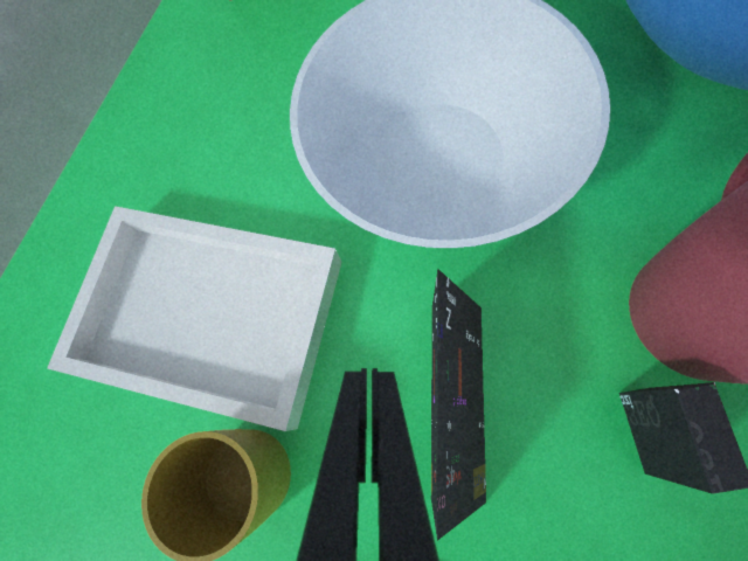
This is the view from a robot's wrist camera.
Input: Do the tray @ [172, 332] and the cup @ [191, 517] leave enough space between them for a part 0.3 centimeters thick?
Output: yes
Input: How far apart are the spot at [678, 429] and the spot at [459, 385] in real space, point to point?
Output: 9.8 centimeters
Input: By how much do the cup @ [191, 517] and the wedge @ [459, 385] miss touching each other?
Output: 7.8 centimeters
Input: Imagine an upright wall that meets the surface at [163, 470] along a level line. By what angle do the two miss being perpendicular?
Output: 89 deg
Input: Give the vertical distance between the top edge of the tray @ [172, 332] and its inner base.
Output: 1.6 centimeters
